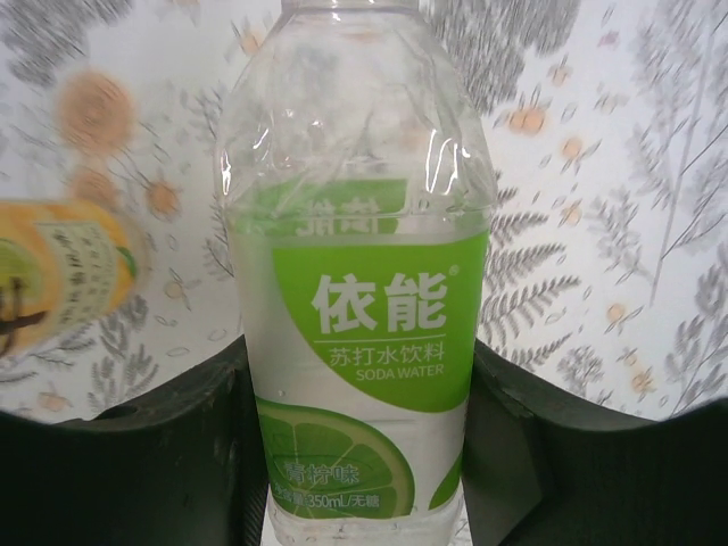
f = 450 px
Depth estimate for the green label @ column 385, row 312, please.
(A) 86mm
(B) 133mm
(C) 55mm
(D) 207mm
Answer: (A) 86mm
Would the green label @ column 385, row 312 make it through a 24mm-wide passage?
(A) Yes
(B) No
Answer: (B) No
